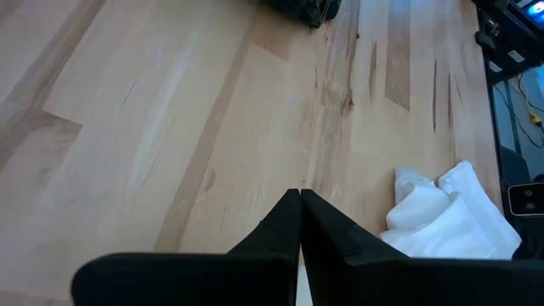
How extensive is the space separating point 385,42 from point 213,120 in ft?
0.919

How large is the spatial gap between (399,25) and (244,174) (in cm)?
34.4

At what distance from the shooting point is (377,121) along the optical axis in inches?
12.48

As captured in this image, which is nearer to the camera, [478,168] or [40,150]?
[40,150]

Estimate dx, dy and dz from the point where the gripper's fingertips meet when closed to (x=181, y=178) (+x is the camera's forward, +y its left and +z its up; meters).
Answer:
(0.092, 0.078, 0.003)

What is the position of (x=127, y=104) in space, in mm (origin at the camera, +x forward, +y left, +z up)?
(201, 108, 38)

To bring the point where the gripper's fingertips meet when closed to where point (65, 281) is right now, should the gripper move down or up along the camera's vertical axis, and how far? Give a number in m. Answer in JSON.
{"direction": "down", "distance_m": 0.053}

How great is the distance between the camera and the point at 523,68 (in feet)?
2.097

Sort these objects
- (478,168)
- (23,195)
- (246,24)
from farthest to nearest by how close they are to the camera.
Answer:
(478,168), (246,24), (23,195)

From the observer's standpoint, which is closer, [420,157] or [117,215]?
[117,215]

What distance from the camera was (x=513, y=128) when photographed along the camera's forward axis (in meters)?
2.063

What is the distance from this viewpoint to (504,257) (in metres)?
0.342

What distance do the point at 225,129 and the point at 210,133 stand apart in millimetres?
13

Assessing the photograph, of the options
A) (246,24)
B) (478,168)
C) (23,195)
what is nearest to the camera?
(23,195)

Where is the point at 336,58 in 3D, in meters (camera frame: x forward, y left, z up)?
(0.319, -0.072, 0.113)

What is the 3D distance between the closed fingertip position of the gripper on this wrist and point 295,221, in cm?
3.4

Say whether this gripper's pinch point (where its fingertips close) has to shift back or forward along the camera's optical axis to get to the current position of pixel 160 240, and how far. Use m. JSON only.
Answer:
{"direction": "forward", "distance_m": 0.074}

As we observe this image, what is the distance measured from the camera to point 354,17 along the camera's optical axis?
35.9 cm

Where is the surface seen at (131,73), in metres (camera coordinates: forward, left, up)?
(0.209, 0.109, 0.063)

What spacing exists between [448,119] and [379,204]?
0.656 ft

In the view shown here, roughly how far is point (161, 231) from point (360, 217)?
0.585ft

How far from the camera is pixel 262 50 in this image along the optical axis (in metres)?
0.273

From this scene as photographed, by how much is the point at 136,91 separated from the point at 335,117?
187mm

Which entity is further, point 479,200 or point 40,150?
point 479,200

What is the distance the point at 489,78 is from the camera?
18.88 inches

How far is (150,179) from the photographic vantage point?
0.632 feet

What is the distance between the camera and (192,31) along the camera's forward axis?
0.244m
